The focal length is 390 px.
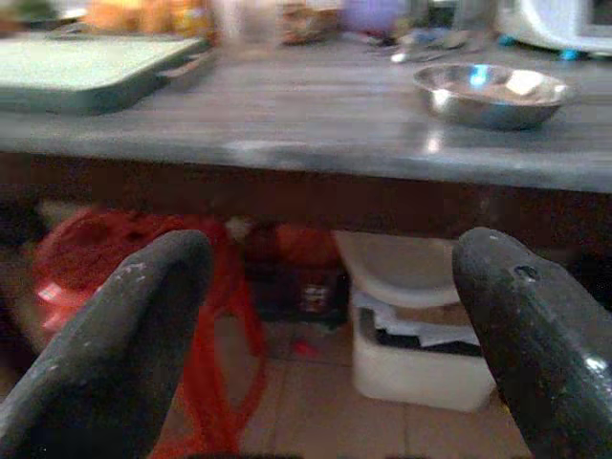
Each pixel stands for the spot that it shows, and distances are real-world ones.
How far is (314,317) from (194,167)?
717 mm

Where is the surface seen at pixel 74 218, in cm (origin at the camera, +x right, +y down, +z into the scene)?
(-37.0, -1.6, 61.3)

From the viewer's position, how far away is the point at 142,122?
0.330 m

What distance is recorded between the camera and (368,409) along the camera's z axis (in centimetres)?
83.9

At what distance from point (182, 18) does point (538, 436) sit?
0.676 metres

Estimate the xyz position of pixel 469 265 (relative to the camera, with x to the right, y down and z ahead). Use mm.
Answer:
(38, 9, 92)

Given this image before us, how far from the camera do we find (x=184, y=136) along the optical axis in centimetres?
30.5

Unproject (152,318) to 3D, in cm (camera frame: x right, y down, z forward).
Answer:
(-2.7, 1.6, 6.7)

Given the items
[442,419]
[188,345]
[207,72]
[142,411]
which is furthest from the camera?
[442,419]

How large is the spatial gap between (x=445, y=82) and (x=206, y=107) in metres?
0.237

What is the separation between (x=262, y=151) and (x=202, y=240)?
0.204 metres

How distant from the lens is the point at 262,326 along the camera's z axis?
3.280ft

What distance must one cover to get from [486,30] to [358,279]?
51.0 cm

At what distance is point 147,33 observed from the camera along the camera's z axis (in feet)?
1.911

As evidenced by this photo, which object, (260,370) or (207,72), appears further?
(260,370)

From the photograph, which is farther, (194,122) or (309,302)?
(309,302)

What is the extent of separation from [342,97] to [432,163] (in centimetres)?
14.0

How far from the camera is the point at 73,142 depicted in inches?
12.44

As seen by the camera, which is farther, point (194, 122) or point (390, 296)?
point (390, 296)

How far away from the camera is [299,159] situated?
0.956 ft

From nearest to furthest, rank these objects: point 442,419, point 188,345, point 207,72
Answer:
point 188,345 → point 207,72 → point 442,419

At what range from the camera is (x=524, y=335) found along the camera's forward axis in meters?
0.068

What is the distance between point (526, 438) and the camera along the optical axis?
7.0 centimetres
